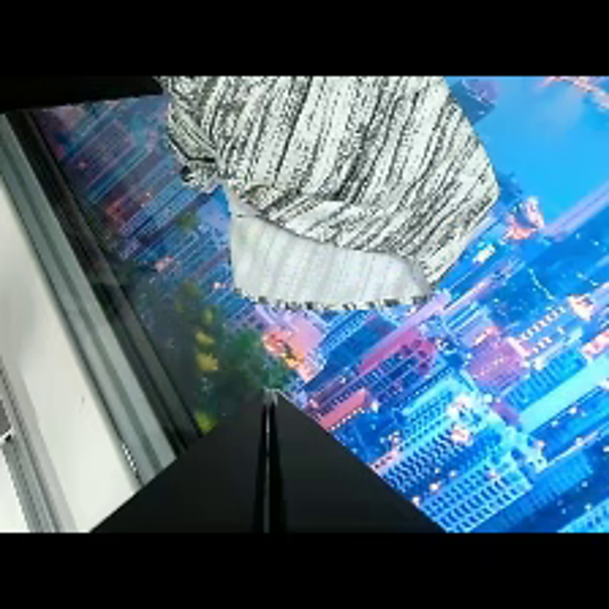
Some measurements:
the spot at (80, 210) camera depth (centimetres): 70.7
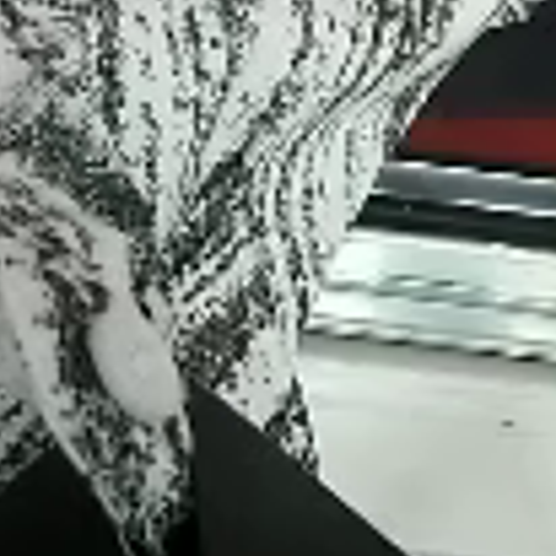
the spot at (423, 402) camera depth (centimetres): 43.6
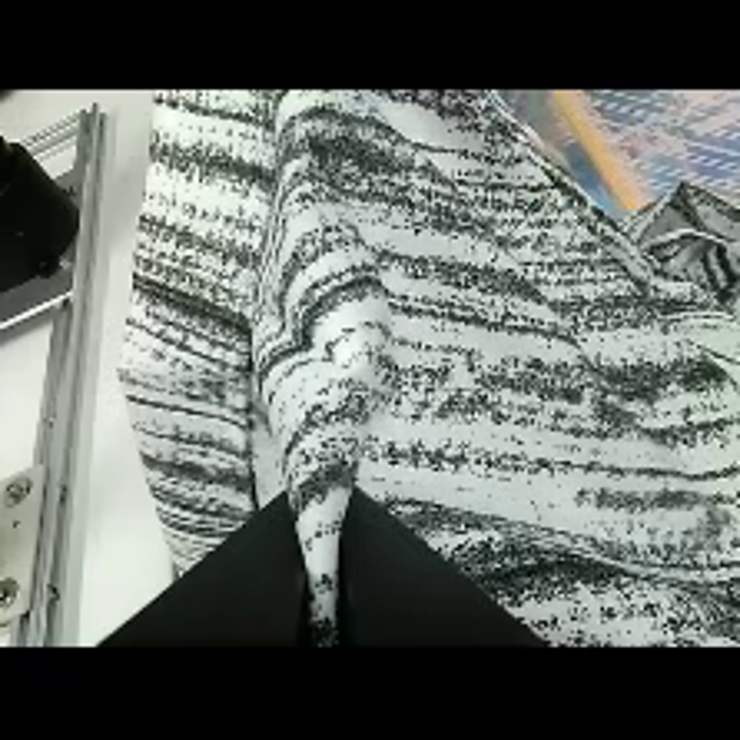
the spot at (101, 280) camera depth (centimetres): 62.1
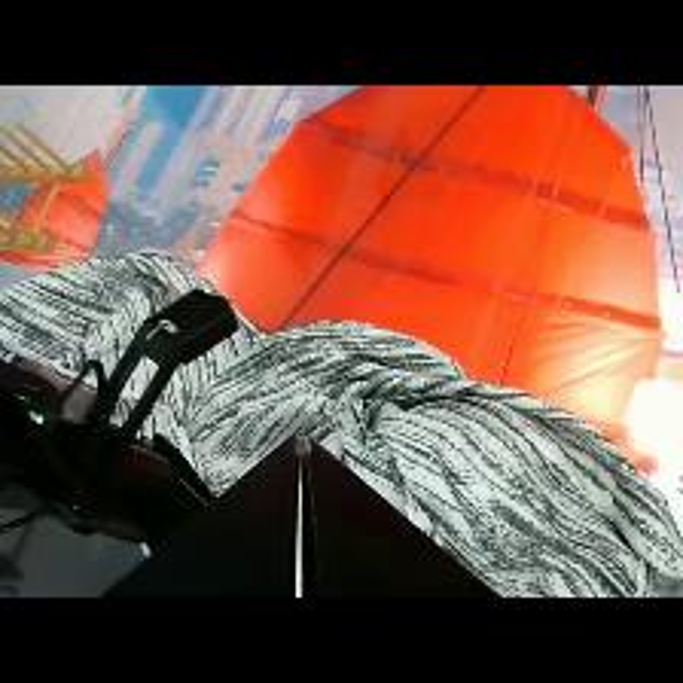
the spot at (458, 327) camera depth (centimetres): 59.5
